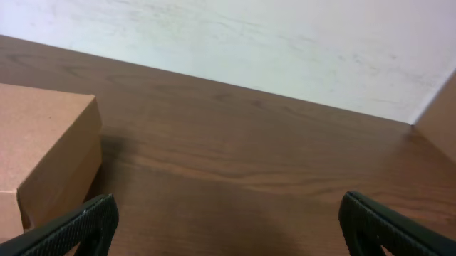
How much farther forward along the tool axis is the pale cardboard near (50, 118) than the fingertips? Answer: 11.1 centimeters
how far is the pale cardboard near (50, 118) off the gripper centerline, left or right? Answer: left: 15.3 centimeters
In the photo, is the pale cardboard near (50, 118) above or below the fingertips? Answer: above
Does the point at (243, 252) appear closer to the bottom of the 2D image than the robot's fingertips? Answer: yes
